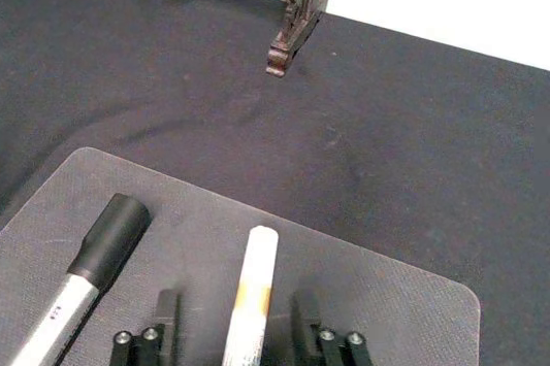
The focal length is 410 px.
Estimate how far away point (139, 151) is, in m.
0.245
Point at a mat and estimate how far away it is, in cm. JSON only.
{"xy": [385, 278], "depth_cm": 19.4}
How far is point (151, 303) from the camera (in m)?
0.186
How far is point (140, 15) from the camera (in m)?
0.338
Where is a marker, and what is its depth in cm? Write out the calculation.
Location: (254, 269)
Endpoints: (233, 305), (268, 312)
Size in pixels = sqrt((268 - 233)^2 + (312 - 305)^2) = 36 px
Real size ≈ 1.5 cm
Distance from the camera = focal length * real size / size in pixels = 410 * 1.5 / 36 = 17.1 cm
